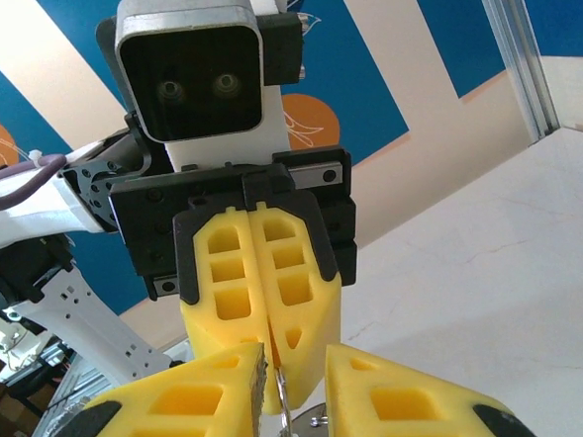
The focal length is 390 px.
### For the surface at (345, 249) and the surface at (130, 263), whose distance to the camera is larger?
surface at (130, 263)

### Going by depth from the camera, is the surface at (9, 225) the nearer one relative to the surface at (489, 364)? Return a boolean.
true

### What distance separates the surface at (281, 251) from the camera in mm?
130

### What's the camera depth reading for the surface at (48, 62) in mm?
637

